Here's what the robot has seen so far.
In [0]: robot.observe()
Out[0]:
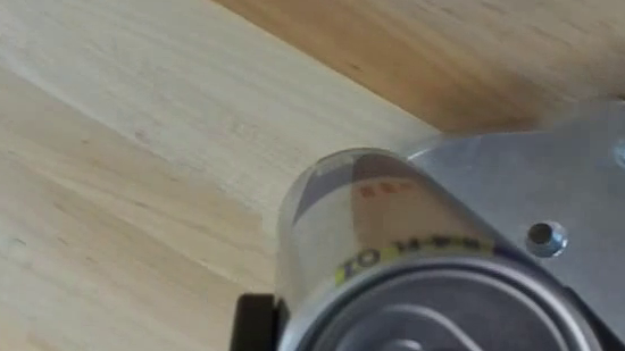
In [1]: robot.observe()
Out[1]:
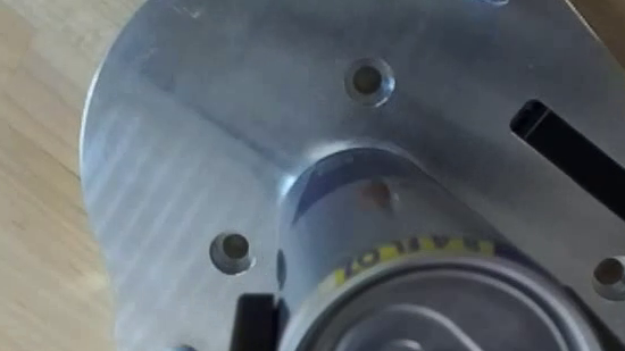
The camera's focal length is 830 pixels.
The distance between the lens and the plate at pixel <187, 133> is 26 cm.
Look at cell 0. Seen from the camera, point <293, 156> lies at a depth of 36 cm.
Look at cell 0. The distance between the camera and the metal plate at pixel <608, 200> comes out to 33 cm.
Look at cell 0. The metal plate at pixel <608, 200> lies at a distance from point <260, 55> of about 15 cm.
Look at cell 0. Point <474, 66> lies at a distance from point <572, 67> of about 4 cm.
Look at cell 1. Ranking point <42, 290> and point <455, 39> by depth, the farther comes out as point <42, 290>.
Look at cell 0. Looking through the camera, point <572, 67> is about 34 cm away.
